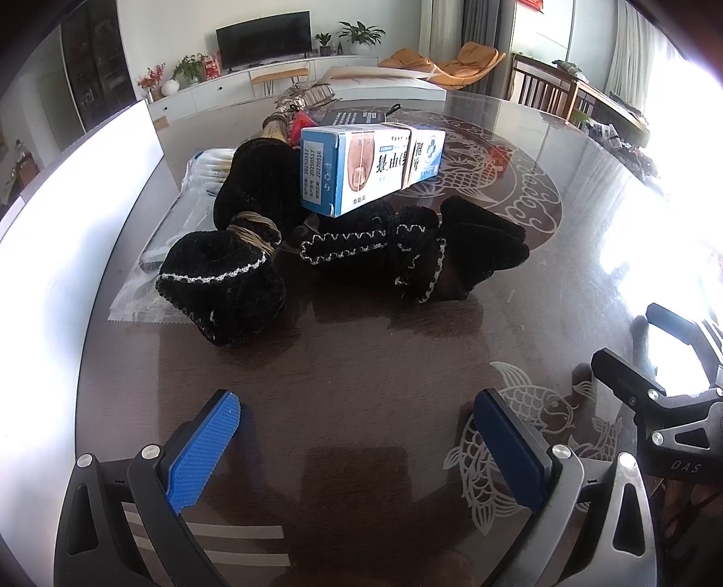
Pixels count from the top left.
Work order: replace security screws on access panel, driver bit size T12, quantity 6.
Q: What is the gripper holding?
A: Nothing; its jaws are open and empty
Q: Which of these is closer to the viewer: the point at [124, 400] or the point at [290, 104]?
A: The point at [124, 400].
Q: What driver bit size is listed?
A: The listed driver bit size is T12.
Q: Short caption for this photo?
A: Black velvety bundles and a small box on a glossy table
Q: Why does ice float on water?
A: Ice floats because it is less dense than liquid water.
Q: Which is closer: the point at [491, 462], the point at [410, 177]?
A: The point at [491, 462].
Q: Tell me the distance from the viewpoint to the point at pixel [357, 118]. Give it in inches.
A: Approx. 8.9 inches.
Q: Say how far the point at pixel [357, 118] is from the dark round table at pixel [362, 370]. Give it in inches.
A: Approx. 9.5 inches.
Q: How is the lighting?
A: Bright daylight, overexposed on the right
